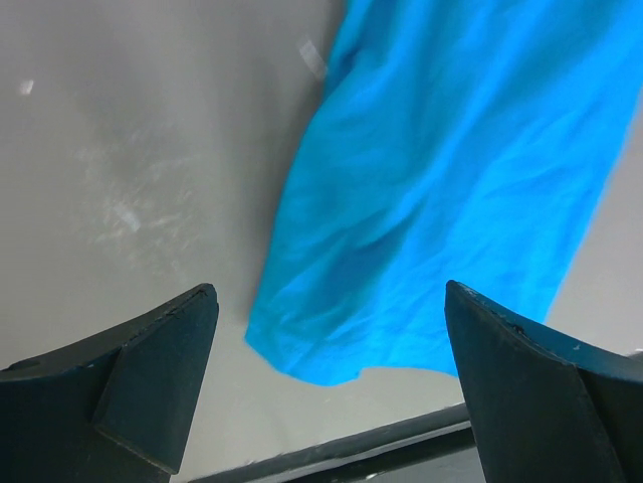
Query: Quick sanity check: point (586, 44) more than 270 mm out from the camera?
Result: No
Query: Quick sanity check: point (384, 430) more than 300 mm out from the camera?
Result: No
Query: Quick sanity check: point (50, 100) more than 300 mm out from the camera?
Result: No
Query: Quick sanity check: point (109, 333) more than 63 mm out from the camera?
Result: Yes
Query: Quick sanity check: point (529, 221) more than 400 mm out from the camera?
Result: No
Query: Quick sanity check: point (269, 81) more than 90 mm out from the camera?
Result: Yes
